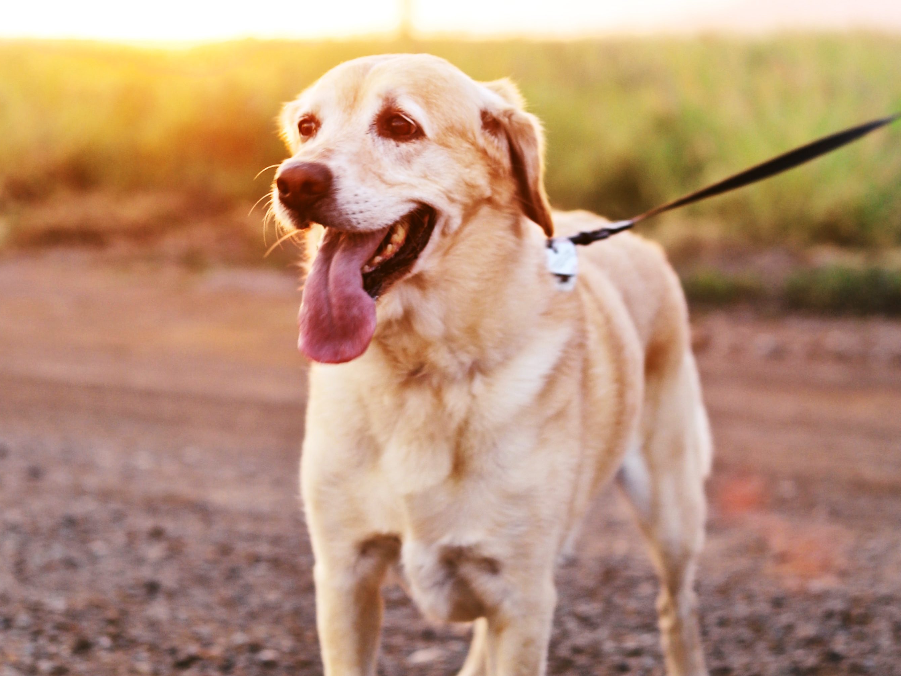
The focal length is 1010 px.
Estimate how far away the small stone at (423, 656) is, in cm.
324.8
